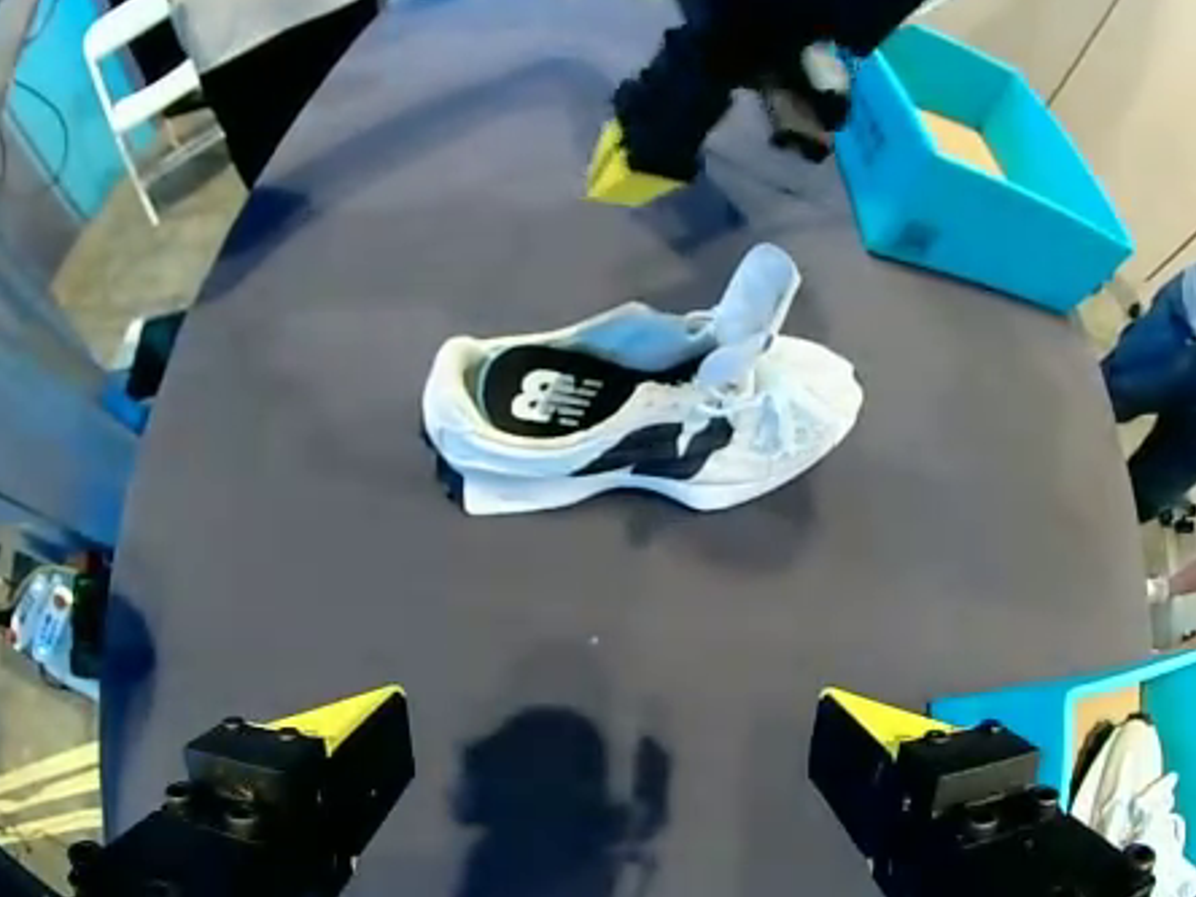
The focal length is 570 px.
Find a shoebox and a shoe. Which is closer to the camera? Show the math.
Shoebox: pixel (968, 181), depth ≈ 36.6 cm
Shoe: pixel (699, 408), depth ≈ 31.5 cm
Depths: 31.5 < 36.6
Closer to the camera: shoe
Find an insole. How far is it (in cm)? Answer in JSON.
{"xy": [537, 394], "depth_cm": 31.6}
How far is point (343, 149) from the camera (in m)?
0.480
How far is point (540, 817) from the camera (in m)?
0.311
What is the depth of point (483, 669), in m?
0.339
